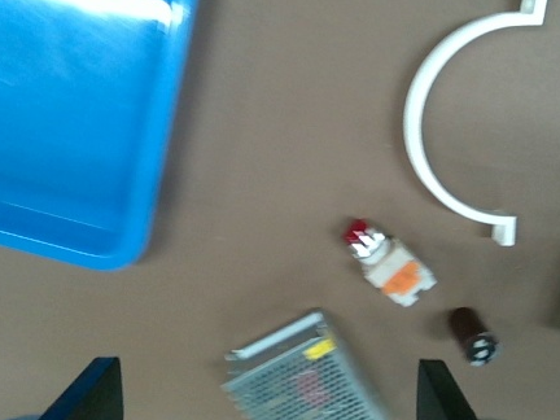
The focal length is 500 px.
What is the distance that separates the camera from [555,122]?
393 millimetres

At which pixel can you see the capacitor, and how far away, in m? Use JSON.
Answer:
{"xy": [475, 336], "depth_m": 0.400}

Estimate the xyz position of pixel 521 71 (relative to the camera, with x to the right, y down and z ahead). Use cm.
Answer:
(19.0, -10.8, 38.3)

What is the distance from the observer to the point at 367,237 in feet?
1.32

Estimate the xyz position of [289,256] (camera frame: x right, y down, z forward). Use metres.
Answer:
(0.009, 0.039, 0.436)

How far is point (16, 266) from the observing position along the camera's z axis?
0.45m

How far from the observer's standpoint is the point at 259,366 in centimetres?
42.7

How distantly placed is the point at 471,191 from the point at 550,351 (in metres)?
0.18

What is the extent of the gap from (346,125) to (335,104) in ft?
0.06

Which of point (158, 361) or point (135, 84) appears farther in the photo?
point (158, 361)

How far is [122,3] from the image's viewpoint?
0.38 meters

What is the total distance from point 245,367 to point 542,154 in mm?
306

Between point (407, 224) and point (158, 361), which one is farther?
point (158, 361)

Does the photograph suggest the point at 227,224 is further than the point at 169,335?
No

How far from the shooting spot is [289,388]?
43.1cm

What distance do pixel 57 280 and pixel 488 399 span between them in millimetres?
410

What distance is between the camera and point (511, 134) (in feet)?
1.30

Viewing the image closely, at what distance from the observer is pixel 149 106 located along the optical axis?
401 millimetres
